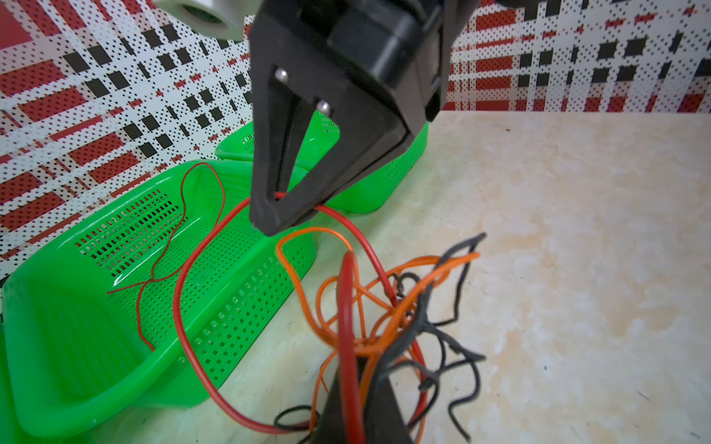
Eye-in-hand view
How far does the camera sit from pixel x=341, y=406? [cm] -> Approx. 6 centimeters.
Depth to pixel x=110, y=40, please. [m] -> Approx. 0.39 meters.
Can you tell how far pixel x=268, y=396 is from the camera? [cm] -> Approx. 22 centimeters.
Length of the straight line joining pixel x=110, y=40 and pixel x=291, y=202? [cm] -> Approx. 52 centimeters.
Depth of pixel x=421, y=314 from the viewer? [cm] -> Approx. 9 centimeters.
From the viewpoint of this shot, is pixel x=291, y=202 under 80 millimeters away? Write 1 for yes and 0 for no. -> 0
